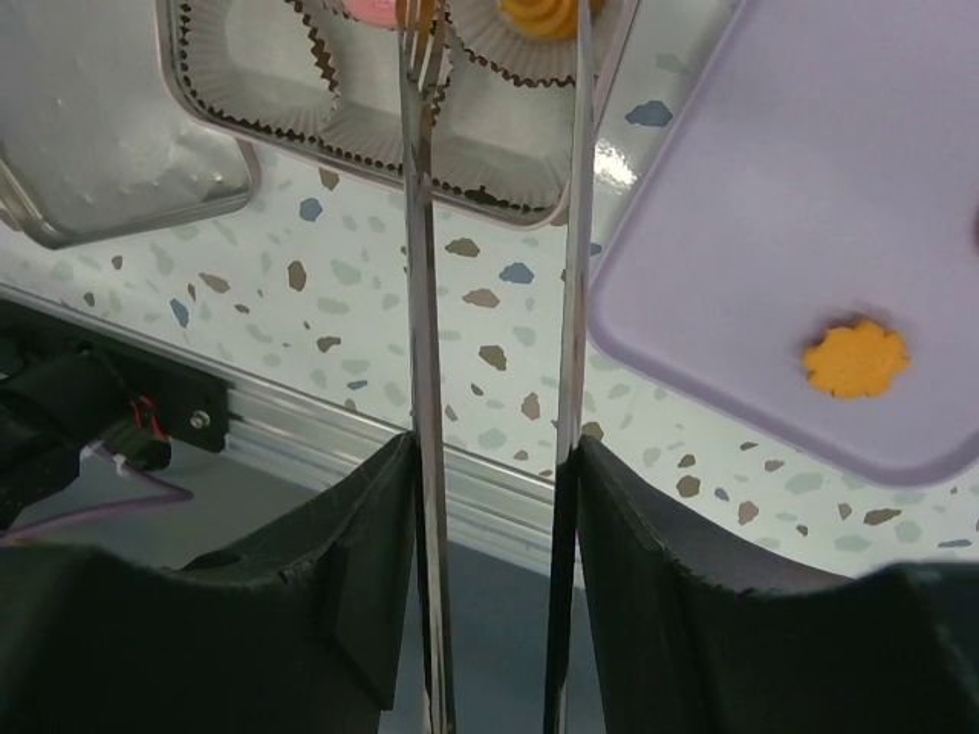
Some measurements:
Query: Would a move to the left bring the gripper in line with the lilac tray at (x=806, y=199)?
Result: nope
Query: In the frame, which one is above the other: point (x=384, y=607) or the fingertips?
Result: the fingertips
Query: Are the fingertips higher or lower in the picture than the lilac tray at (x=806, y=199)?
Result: lower
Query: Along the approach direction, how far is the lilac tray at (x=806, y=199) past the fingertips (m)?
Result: 0.15
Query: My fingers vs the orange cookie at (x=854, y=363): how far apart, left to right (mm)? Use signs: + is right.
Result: +172
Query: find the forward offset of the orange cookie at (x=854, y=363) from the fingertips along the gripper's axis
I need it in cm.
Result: 11
